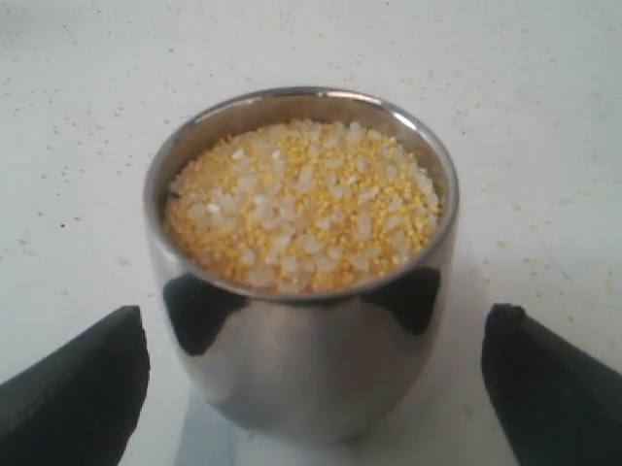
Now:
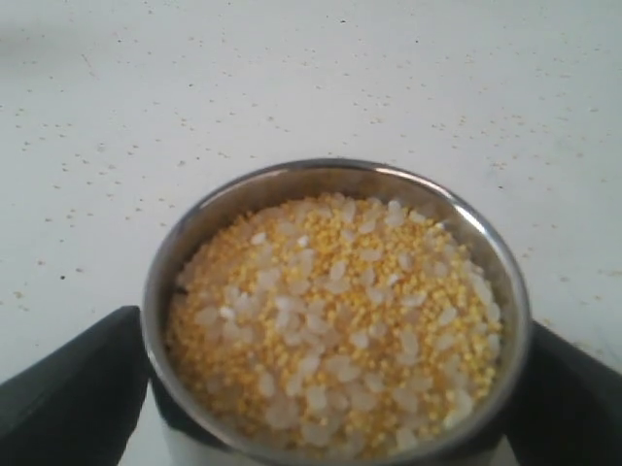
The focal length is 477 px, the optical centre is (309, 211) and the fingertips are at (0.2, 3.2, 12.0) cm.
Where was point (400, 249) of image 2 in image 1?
[359, 158]
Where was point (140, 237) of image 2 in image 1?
[131, 188]
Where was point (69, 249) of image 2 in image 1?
[66, 202]
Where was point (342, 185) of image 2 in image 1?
[310, 113]
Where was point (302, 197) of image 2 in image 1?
[276, 123]
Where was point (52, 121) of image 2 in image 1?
[40, 88]
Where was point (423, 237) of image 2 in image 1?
[378, 148]
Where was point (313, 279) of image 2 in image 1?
[285, 182]
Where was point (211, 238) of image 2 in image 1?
[197, 156]
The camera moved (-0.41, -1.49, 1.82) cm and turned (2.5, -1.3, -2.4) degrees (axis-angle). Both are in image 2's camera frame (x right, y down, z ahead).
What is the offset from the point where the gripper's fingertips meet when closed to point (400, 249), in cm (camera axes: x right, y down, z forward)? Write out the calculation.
Same point in image 1: (359, 158)
Lens distortion: small
Corrected for the turn = (359, 158) rotated by (-2.5, 1.3, 2.4) degrees = (371, 181)
Disparity in y = 181 - 249 = -68 px
Pixels from centre = 181 - 211 = -30 px
Depth = (focal length * move down - pixels from centre * move ahead) / disparity = (477 * (-1.49) - (-30) * 1.82) / (-68) = (-710.73 - (-54.6)) / (-68) = -656.13 / (-68) = 9.6 cm
Right of the camera = (x - centre x) * depth / focal length = (400 - 309) * 9.6 / 477 = 1.8 cm
Down from the camera = (y - centre y) * depth / focal length = (249 - 211) * 9.6 / 477 = 0.8 cm
From the fingertips = (right, down, depth) - fingertips = (1.8, 0.8, 9.6) - (0.2, 3.2, 12.0) = (1.6, -2.4, -2.4) cm
Between the fingers? no
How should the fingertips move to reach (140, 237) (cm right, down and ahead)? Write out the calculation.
Same point in image 1: (131, 188)
Lens distortion: small
Corrected for the turn = (131, 188) rotated by (-2.5, 1.3, 2.4) degrees = (144, 202)
Disparity in y = 202 - 237 = -35 px
Pixels from centre = 202 - 211 = -9 px
Depth = (focal length * move down - pixels from centre * move ahead) / disparity = (477 * (-1.49) - (-9) * 1.82) / (-35) = (-710.73 - (-16.38)) / (-35) = -694.35 / (-35) = 19.8 cm
Right of the camera = (x - centre x) * depth / focal length = (140 - 309) * 19.8 / 477 = -7.0 cm
Down from the camera = (y - centre y) * depth / focal length = (237 - 211) * 19.8 / 477 = 1.1 cm
From the fingertips = (right, down, depth) - fingertips = (-7.0, 1.1, 19.8) - (0.2, 3.2, 12.0) = (-7.2, -2.1, 7.8) cm
Between the fingers? no
